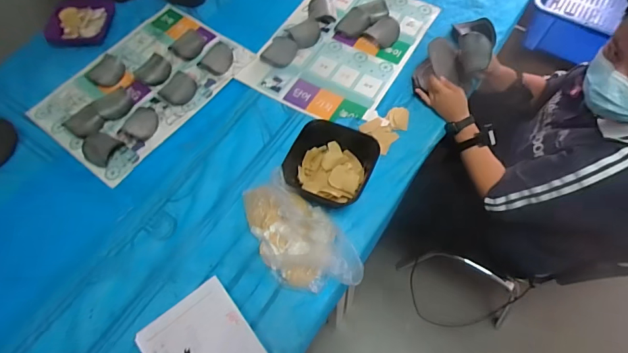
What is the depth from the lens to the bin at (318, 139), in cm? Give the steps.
Edges: (347, 126), (309, 202)
Real size parallel to the image plane ~ 19.0 cm
Size in pixels = sqrt((347 - 309)**2 + (202 - 126)**2) = 85 px
Focal length ~ 400 px
Distance from the camera = focal length * real size / size in pixels = 400 * 19.0 / 85 = 89.4 cm
